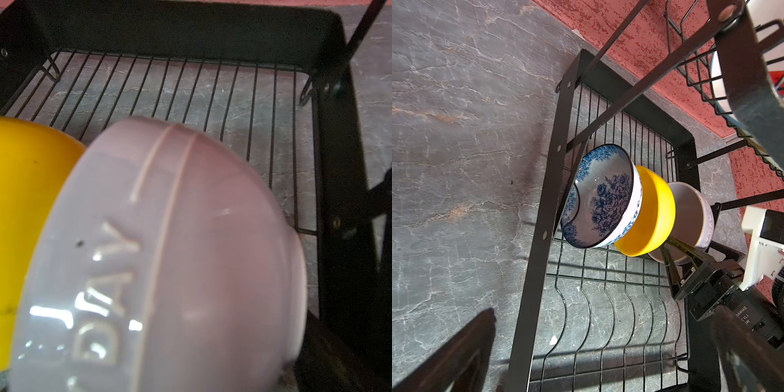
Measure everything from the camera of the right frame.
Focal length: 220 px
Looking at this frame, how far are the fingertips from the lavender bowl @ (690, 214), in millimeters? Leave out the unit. 245
